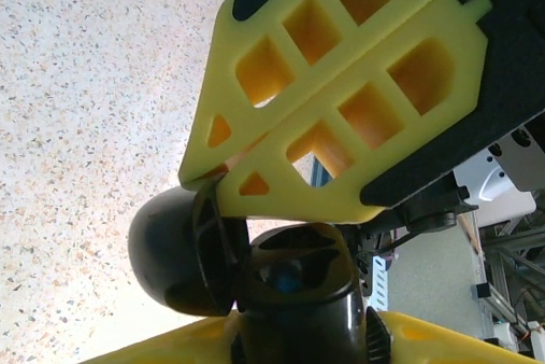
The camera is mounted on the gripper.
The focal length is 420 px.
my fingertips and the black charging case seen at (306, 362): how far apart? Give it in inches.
0.8 inches

